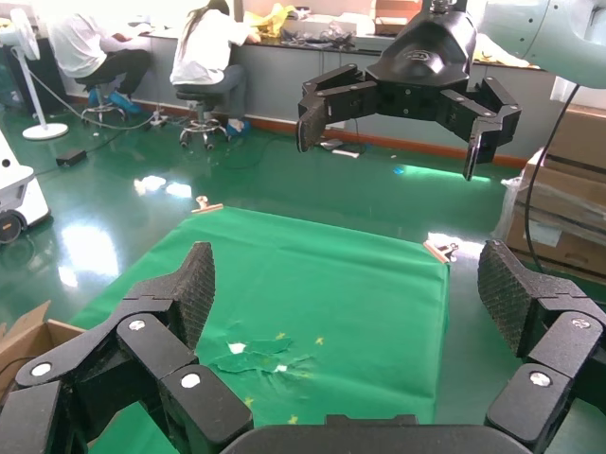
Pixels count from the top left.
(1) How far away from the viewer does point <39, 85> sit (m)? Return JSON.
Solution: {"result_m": 3.907}
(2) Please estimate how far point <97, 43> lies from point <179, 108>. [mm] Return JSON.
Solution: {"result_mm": 821}
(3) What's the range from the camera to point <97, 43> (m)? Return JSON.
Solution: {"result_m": 3.448}
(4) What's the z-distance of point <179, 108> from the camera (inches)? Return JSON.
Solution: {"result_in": 155.5}
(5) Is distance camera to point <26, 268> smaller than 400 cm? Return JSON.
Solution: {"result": true}
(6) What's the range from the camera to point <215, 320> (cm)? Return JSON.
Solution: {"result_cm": 68.9}
